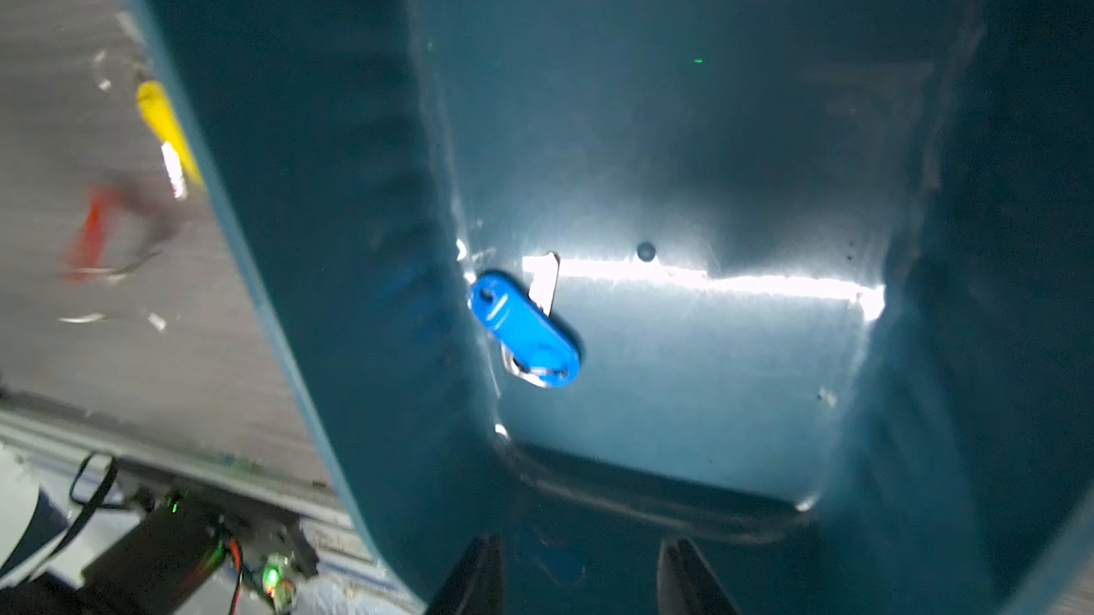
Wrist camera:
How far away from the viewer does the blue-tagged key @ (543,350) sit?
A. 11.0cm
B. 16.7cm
B
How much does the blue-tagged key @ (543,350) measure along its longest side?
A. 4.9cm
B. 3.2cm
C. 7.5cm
A
